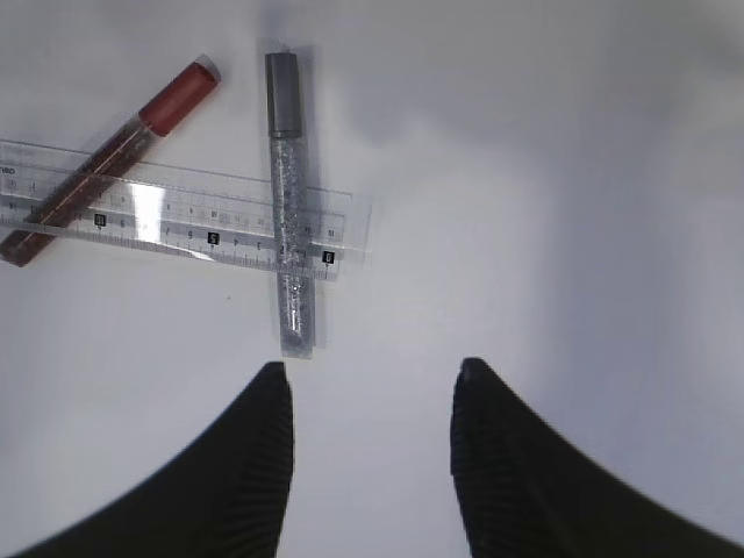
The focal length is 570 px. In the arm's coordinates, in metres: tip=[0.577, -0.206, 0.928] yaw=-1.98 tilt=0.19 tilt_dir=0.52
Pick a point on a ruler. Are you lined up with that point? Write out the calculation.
Ruler: at (164, 209)
Going straight down, the gripper lands at: (410, 224)
Gap right in the image ≈ -0.103 m
Gap up in the image ≈ 0.007 m
Image right, in the arm's axes = (cos(yaw), sin(yaw)) = (cos(-1.98), sin(-1.98)) = (-0.398, -0.917)
Image up, in the arm's axes = (-sin(yaw), cos(yaw)) = (0.917, -0.398)
Move = gap right × image right + gap up × image up = -0.103 × (-0.398, -0.917) + 0.007 × (0.917, -0.398) = (0.047, 0.092) m
New position = tip + move = (0.577, -0.206) + (0.047, 0.092) = (0.624, -0.114) m
Distance to move = √(0.047² + 0.092²) = 0.103 m
Lined up (within 0.02 m)? 0.103 ≥ 0.02, so no
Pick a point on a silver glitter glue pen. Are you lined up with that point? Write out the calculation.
Silver glitter glue pen: at (283, 72)
Going straight down, the gripper lands at: (410, 224)
Gap right in the image ≈ -0.051 m
Gap up in the image ≈ 0.062 m
Image right, in the arm's axes = (cos(yaw), sin(yaw)) = (cos(-1.98), sin(-1.98)) = (-0.398, -0.917)
Image up, in the arm's axes = (-sin(yaw), cos(yaw)) = (0.917, -0.398)
Move = gap right × image right + gap up × image up = -0.051 × (-0.398, -0.917) + 0.062 × (0.917, -0.398) = (0.077, 0.022) m
New position = tip + move = (0.577, -0.206) + (0.077, 0.022) = (0.654, -0.184) m
Distance to move = √(0.077² + 0.022²) = 0.080 m
Lined up (within 0.02 m)? 0.080 ≥ 0.02, so no
